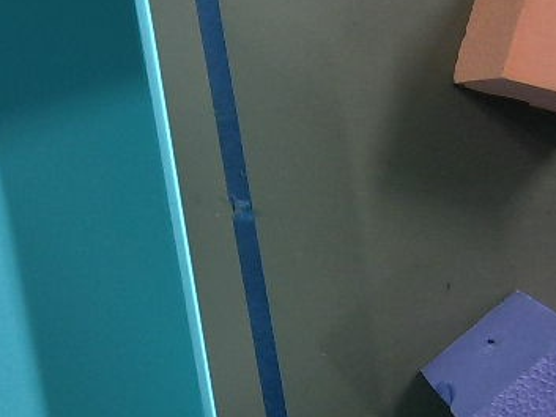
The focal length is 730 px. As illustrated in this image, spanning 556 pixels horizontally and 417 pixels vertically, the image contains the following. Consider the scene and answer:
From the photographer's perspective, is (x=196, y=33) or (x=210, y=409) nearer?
(x=210, y=409)

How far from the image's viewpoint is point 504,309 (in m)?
0.348

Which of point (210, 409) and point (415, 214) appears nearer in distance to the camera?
point (210, 409)

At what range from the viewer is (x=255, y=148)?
1.090 feet

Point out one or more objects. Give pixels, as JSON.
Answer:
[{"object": "teal box", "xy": [167, 208]}]

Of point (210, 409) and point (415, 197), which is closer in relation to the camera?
point (210, 409)

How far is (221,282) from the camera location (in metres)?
0.340

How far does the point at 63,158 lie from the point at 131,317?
0.262ft

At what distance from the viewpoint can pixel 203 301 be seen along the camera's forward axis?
0.340 m

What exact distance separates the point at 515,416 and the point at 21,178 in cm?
23.2

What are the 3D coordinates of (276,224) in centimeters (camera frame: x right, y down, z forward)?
(-0.1, 0.7, 33.8)

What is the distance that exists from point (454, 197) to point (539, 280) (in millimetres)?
58

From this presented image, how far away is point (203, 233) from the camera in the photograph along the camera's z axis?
0.336 m

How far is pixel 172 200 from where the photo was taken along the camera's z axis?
23.2 centimetres

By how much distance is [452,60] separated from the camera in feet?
1.098

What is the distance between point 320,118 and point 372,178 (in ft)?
0.120

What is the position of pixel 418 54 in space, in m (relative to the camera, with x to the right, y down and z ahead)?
(0.062, -0.069, 0.332)

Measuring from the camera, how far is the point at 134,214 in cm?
33.1
